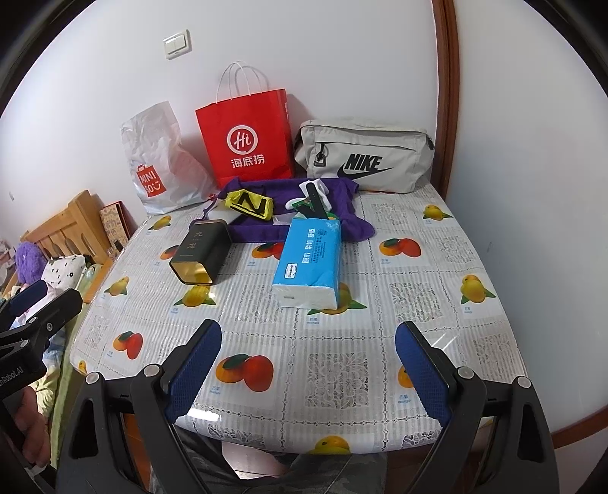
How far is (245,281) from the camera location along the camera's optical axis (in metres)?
0.403

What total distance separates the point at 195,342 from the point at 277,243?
387 mm

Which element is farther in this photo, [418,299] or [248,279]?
[248,279]

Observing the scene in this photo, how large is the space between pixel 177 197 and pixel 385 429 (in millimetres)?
702

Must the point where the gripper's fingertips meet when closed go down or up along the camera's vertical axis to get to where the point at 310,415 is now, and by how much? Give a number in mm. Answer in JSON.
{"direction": "down", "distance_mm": 151}

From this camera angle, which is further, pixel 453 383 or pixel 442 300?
pixel 442 300

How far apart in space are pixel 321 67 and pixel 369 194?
1.321 feet

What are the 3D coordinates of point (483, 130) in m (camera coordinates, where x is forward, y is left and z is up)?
(0.420, -0.466, 0.340)

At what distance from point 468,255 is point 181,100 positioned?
889 millimetres

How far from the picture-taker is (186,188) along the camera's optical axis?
22.59 inches

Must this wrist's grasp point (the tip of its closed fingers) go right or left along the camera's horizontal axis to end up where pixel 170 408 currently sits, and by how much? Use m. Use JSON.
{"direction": "left", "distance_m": 0.047}

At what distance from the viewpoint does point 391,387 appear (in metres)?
0.247

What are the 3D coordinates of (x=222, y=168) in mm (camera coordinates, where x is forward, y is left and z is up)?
(607, 248, 258)

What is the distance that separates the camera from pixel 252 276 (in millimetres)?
411

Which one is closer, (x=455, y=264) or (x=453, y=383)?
(x=453, y=383)

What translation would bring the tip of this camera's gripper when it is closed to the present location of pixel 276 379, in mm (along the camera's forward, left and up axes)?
(143, 43, -121)

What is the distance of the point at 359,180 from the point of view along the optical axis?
0.563 m

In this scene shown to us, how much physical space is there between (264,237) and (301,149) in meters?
0.297

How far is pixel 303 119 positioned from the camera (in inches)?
24.14

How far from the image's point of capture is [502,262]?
1.465 ft

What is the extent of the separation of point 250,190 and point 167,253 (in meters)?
0.280

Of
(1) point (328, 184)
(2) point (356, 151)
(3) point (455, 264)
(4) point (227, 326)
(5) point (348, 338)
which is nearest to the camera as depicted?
(5) point (348, 338)

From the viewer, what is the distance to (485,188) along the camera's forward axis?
1.591 feet

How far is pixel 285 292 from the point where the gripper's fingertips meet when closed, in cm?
20.2

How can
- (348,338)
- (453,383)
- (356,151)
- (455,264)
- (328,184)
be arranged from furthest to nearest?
(328,184)
(356,151)
(455,264)
(348,338)
(453,383)

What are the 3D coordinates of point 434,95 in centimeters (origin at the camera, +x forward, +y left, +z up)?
(52.6, -40.0, 51.7)

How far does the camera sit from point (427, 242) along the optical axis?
1.403ft
